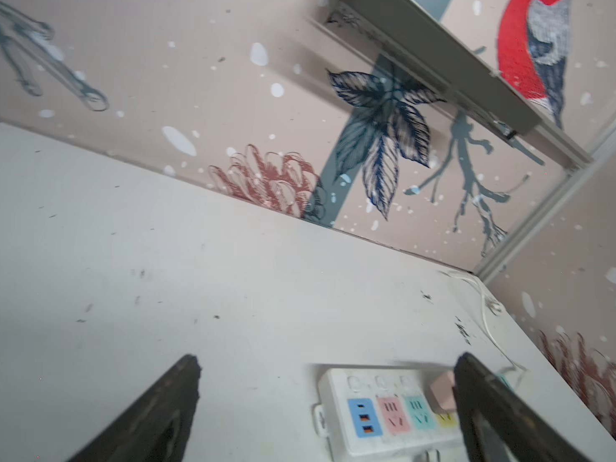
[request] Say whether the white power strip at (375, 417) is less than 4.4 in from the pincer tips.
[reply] no
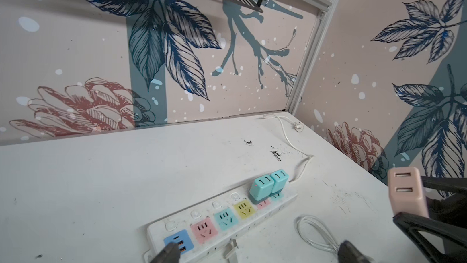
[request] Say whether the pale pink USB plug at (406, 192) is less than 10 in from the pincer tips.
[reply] yes
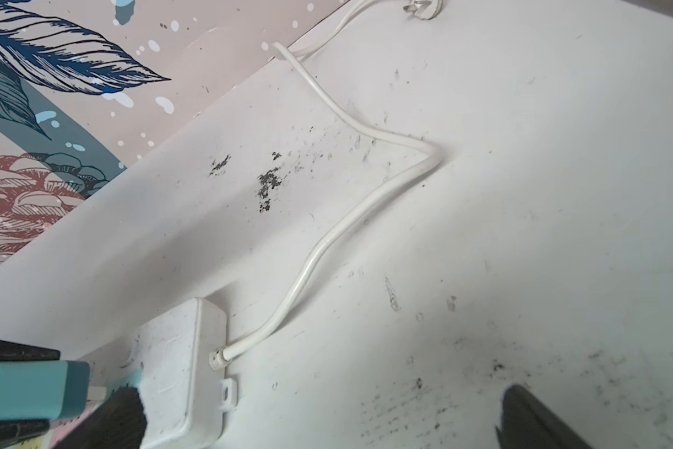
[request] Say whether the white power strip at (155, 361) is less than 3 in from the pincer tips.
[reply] no
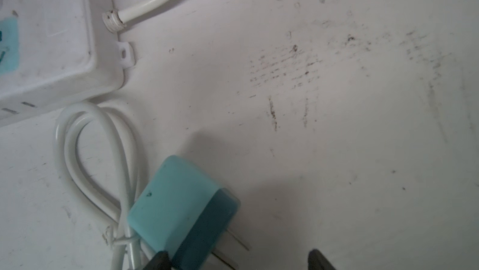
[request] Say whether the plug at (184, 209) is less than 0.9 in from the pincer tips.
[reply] no
